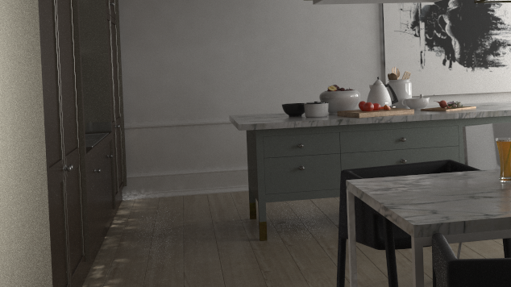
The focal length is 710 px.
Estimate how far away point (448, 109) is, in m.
4.816
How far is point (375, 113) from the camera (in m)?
4.547
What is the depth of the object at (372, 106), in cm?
454.5
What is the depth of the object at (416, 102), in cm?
491.4
